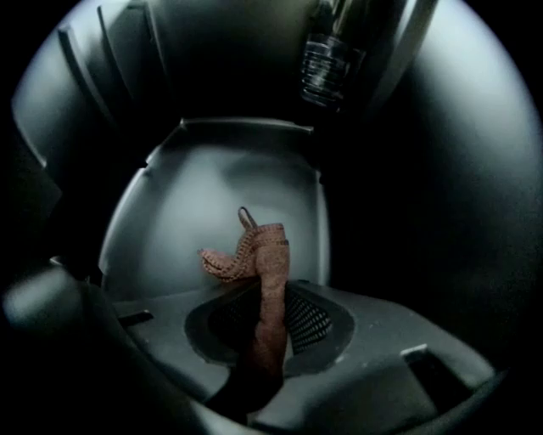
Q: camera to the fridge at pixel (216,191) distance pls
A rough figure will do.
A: Approximately 155 millimetres.
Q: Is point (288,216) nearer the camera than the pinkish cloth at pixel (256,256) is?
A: nope
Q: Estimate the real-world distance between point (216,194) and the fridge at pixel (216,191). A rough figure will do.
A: Roughly 5 millimetres in a straight line.
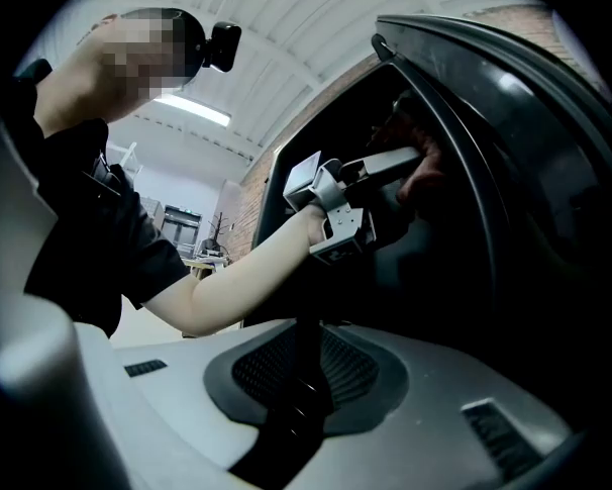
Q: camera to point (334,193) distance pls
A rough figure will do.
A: Approximately 168 millimetres.
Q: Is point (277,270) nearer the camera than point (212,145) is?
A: yep
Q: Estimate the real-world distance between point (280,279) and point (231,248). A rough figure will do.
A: Roughly 2136 millimetres in a straight line.
